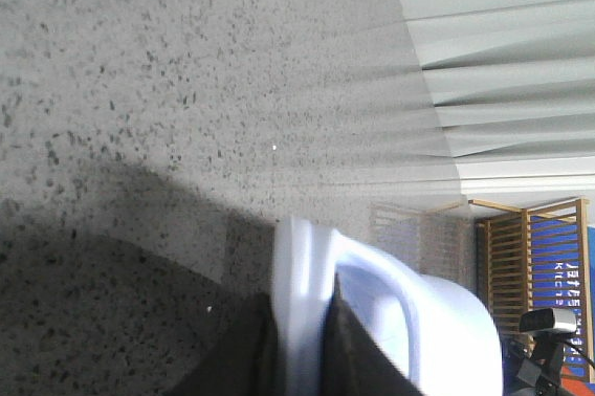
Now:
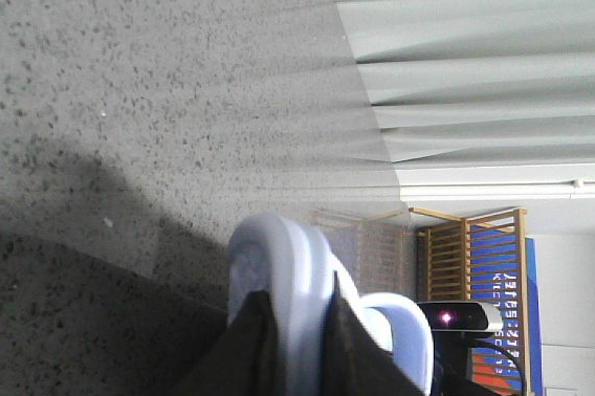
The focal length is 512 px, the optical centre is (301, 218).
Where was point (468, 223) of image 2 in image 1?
[529, 214]
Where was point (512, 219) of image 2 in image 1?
[574, 209]
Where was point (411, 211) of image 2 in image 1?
[470, 203]
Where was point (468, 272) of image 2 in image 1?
[529, 262]
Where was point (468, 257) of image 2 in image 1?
[529, 247]
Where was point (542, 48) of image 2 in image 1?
out of view
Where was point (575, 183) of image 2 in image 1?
out of view
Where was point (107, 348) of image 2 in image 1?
hidden
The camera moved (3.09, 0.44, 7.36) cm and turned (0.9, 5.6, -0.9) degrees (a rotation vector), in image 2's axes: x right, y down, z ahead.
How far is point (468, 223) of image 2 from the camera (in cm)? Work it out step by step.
In image 1: (529, 214)
Lens distortion: small
With the camera's turn undone = (529, 214) rotated by (-0.9, -5.6, 0.9) degrees = (471, 225)
Shift in x = 471 − 468 = 3 px, too small to triangulate
Depth by eye ≈ 138.7 cm
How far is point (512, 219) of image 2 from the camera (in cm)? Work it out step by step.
In image 1: (574, 209)
Lens distortion: small
With the camera's turn undone = (574, 209) rotated by (-0.9, -5.6, 0.9) degrees = (513, 221)
Shift in y = 221 − 219 = 2 px, too small to triangulate
Depth by eye ≈ 132.0 cm
